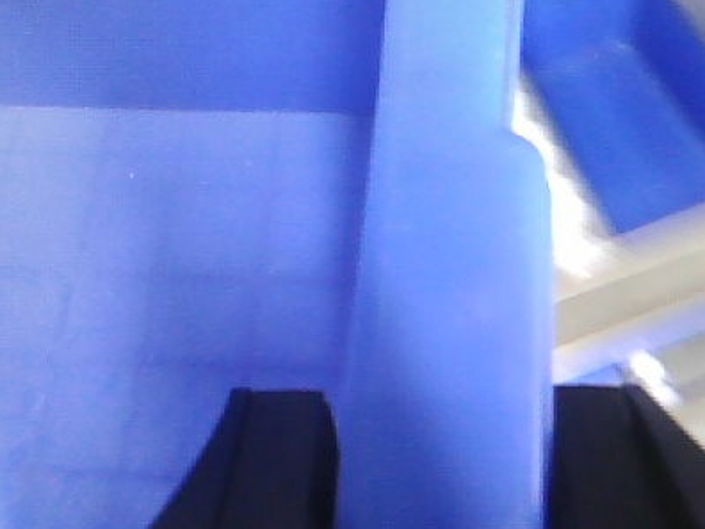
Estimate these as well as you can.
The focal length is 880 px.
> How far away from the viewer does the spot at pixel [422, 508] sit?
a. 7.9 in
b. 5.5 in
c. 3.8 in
c
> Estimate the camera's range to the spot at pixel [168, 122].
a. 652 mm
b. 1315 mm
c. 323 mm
c
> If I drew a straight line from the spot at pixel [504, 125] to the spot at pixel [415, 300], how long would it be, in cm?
2.5 cm
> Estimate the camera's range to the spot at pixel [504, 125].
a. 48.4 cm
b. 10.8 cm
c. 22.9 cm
b
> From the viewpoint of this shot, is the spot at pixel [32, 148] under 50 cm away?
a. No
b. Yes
b
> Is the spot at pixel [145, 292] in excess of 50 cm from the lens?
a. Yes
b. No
b
